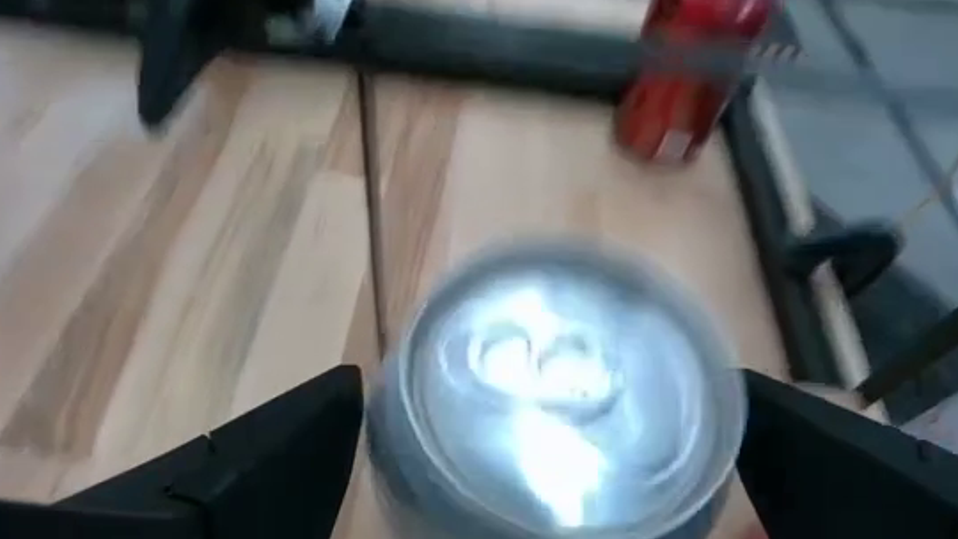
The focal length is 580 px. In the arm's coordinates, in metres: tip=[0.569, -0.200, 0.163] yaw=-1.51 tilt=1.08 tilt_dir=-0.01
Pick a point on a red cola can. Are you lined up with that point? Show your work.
Red cola can: pixel (722, 9)
Spot straight below the gripper: (546, 391)
Offset right in the image: about 0.114 m
Offset up in the image: about 0.253 m
Image right, in the arm's axes = (cos(yaw), sin(yaw)) = (cos(-1.51), sin(-1.51)) = (0.061, -0.998)
Image up, in the arm's axes = (-sin(yaw), cos(yaw)) = (0.998, 0.061)
Move = offset right * image right + offset up * image up = 0.114 * (0.061, -0.998) + 0.253 * (0.998, 0.061) = (0.259, -0.098) m
Goal = tip + move = (0.569, -0.200) + (0.259, -0.098) = (0.828, -0.298) m
Distance to move = sqrt(0.259^2 + (-0.098)^2) = 0.277 m
Lined up (within 0.02 m)? 0.277 >= 0.02, so no
